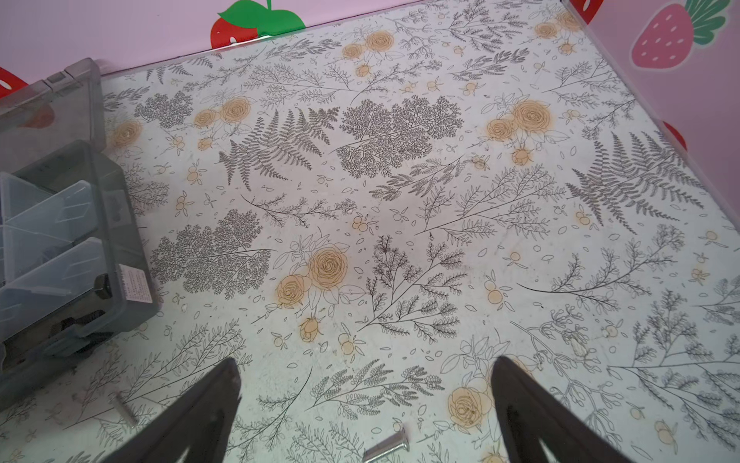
If this photo were mirrored left to right, would the blurry screw at 124,409 end up on the left half?
=> No.
To put a marker next to the blurry screw at 124,409 on the side nearest the pan-head silver screw at 386,444, should it go on the left or right of the blurry screw at 124,409 in the photo?
=> Right.
